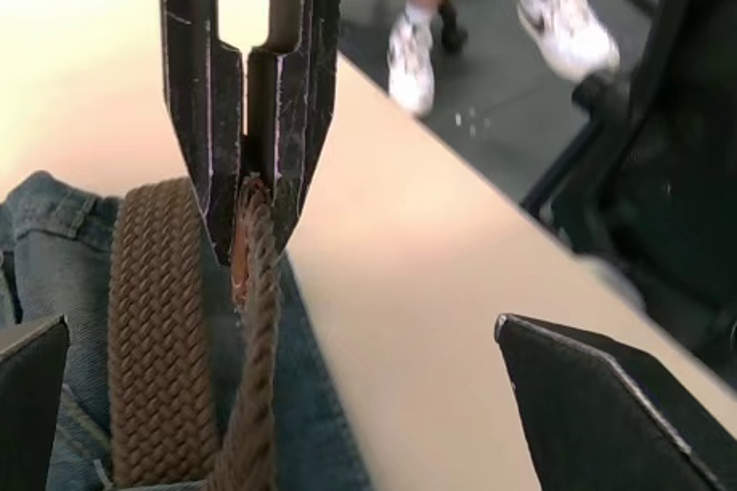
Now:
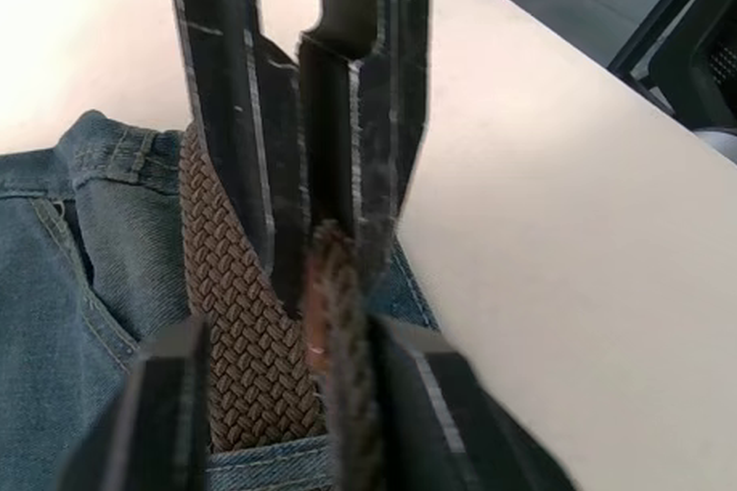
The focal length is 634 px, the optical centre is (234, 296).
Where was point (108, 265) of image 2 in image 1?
[37, 309]
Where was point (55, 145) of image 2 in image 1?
[3, 201]
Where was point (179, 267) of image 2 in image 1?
[103, 315]
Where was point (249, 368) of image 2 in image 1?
[157, 412]
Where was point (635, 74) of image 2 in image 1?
[543, 215]
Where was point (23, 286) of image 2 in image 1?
out of view
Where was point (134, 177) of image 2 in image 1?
[72, 232]
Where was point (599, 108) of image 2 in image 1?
[488, 218]
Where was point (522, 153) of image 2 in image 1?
[422, 249]
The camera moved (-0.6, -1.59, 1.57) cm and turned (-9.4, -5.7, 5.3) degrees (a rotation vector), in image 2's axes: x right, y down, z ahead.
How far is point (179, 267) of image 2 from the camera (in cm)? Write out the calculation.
Match in image 1: (103, 315)
Lens distortion: small
Corrected for the turn = (103, 315) rotated by (9.4, 5.7, -5.3) degrees = (164, 220)
Parallax in y = 220 - 267 = -47 px
Pixels from centre = 220 - 296 = -76 px
Depth = (focal length * move down - pixels from centre * move ahead) / parallax = (634 * (-1.59) - (-76) * 1.57) / (-47) = (-1008.06 - (-119.32)) / (-47) = -888.74 / (-47) = 18.9 cm
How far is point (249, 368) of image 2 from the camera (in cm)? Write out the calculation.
Match in image 1: (157, 412)
Lens distortion: small
Corrected for the turn = (157, 412) rotated by (9.4, 5.7, -5.3) degrees = (227, 310)
Parallax in y = 310 - 368 = -58 px
Pixels from centre = 310 - 296 = 14 px
Depth = (focal length * move down - pixels from centre * move ahead) / parallax = (634 * (-1.59) - 14 * 1.57) / (-58) = (-1008.06 - 21.98) / (-58) = -1030.04 / (-58) = 17.8 cm
